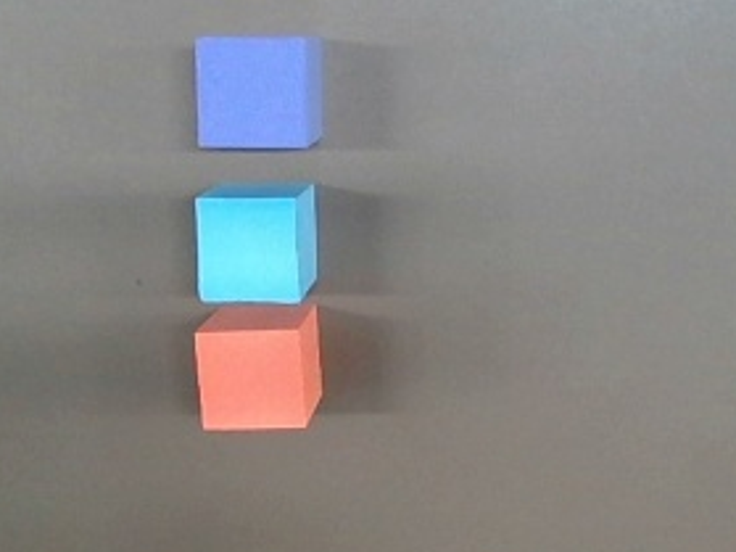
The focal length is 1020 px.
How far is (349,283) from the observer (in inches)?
25.36

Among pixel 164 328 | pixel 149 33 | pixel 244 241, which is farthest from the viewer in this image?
pixel 164 328

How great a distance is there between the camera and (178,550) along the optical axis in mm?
701

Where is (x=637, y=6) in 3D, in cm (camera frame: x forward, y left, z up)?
(58.4, -15.8, 15.8)

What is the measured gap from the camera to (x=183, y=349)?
667 mm

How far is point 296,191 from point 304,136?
0.162 feet

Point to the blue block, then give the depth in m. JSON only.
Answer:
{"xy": [254, 244], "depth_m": 0.583}

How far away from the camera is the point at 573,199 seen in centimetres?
61.5

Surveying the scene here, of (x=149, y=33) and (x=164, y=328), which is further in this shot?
(x=164, y=328)

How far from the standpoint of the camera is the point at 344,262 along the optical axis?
641 mm

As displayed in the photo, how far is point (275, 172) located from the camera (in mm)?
634

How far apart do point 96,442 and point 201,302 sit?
0.402 feet

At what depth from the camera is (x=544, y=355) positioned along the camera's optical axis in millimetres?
640

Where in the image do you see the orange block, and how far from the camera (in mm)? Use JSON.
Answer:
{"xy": [259, 368], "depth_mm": 601}

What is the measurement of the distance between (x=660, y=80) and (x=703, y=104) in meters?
0.029

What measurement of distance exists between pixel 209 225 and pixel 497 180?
173 millimetres

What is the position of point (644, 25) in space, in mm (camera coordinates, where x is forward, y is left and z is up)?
(586, -163, 147)

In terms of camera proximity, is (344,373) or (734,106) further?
(344,373)

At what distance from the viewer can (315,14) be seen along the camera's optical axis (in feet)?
1.994

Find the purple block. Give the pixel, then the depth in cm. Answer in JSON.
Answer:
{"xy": [259, 96], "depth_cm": 56.2}
